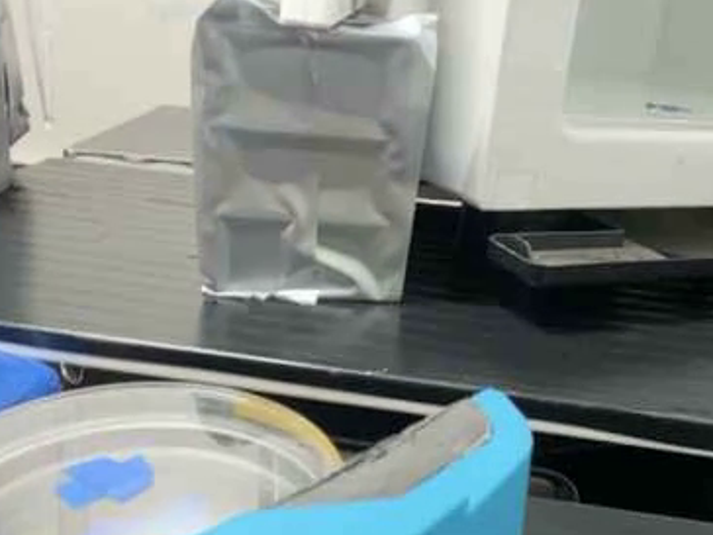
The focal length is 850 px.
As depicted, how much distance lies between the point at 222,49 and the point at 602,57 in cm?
42.9

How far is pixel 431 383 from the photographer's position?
0.30 metres

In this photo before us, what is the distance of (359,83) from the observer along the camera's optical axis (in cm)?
33.9

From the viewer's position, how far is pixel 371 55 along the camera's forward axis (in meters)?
0.34

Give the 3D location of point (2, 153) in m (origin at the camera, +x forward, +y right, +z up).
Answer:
(0.470, -0.189, 0.060)

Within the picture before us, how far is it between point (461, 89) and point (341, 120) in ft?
0.20

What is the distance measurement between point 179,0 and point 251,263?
0.64 metres

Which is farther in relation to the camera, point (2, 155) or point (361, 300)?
point (2, 155)

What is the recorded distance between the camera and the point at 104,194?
506 millimetres

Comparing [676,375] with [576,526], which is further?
[676,375]

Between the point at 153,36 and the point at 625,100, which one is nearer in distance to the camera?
the point at 625,100

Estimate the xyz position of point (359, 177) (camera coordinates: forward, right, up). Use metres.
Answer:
(0.352, 0.001, 0.037)

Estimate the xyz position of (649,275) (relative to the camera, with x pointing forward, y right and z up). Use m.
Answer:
(0.354, 0.122, -0.003)

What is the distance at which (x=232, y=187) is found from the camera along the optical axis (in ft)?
1.16

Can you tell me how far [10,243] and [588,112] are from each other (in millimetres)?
301

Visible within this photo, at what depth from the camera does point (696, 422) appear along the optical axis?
281 mm

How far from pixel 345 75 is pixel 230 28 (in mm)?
47

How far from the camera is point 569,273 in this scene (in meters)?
0.34

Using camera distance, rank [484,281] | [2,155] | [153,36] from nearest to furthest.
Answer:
[484,281] < [2,155] < [153,36]

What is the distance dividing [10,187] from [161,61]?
18.71 inches

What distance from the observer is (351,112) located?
13.51 inches

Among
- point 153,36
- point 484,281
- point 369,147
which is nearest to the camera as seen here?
point 369,147

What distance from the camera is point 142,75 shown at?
960 mm
